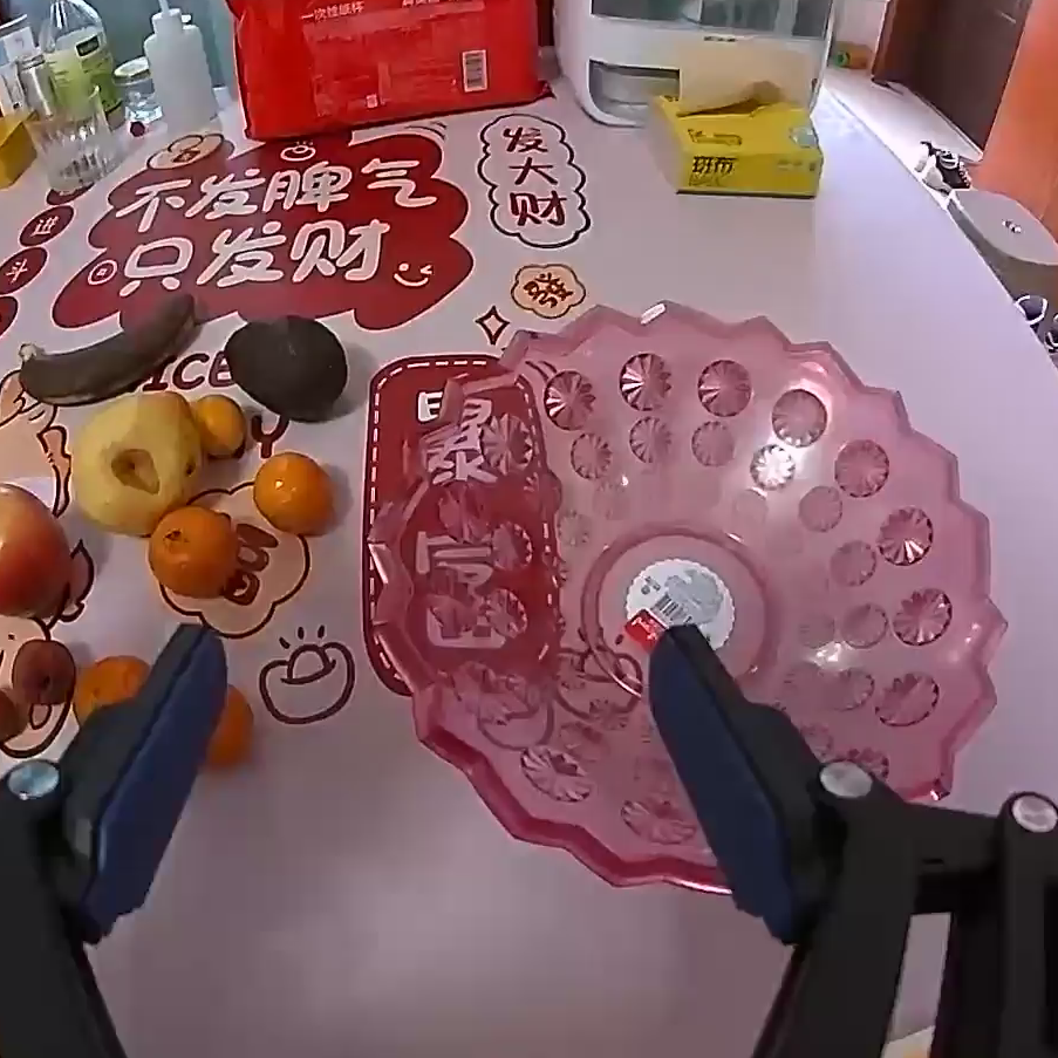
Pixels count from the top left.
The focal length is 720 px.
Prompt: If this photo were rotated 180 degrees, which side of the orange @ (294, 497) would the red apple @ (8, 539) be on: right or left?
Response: right

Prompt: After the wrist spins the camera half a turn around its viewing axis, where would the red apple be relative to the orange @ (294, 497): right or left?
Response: right

